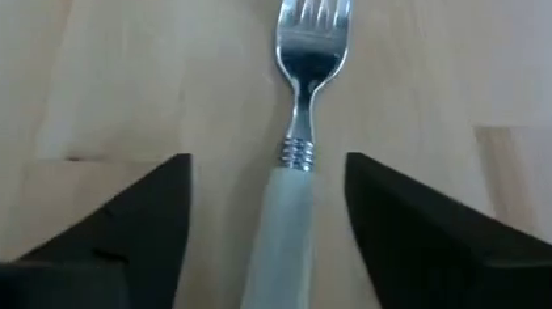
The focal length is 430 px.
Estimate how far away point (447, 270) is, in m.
0.066
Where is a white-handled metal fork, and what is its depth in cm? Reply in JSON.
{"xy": [314, 20], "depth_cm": 14.4}
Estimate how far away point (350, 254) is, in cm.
11.3
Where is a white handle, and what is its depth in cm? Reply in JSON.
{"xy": [276, 295], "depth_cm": 9.9}
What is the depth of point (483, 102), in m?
0.134
